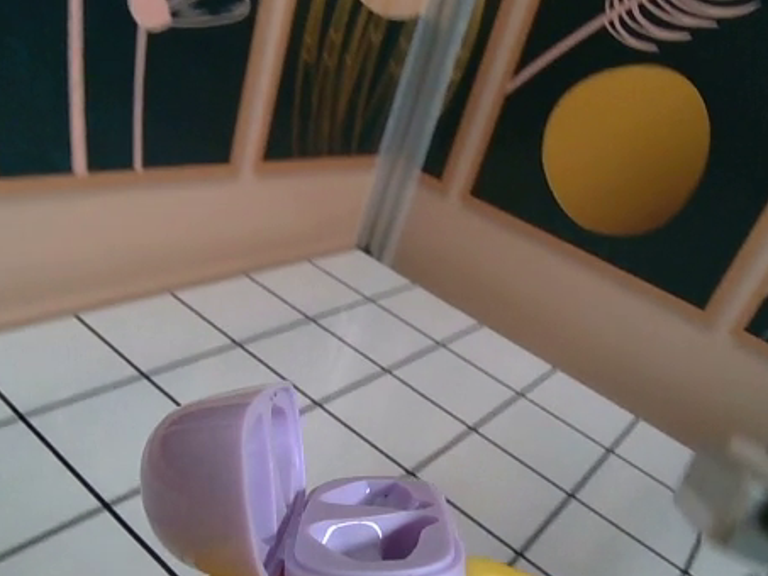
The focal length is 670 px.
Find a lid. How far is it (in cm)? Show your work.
Position in the image: (222, 459)
Edges: (222, 397), (222, 575)
Size in pixels = 575 - 397 = 178 px
Physical size ≈ 2.0 cm
Depth = focal length × physical size / size in pixels = 670 × 2.0 / 178 = 7.5 cm
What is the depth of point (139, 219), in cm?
61.8
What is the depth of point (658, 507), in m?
0.576
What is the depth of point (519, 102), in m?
0.774
